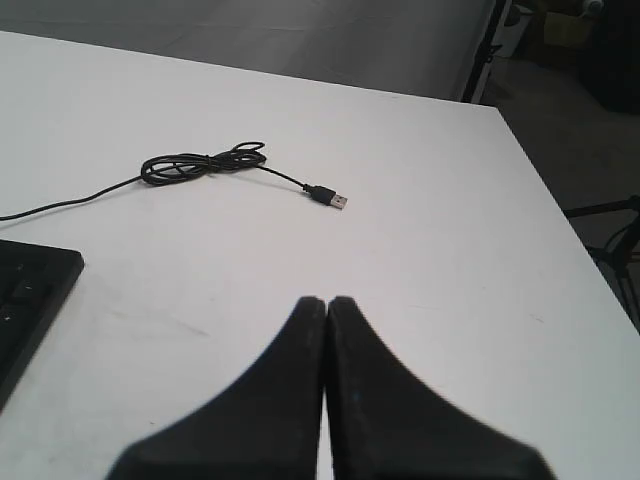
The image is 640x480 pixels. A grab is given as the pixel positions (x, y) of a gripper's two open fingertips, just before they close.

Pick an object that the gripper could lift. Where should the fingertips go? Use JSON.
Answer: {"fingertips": [[187, 151], [210, 188]]}

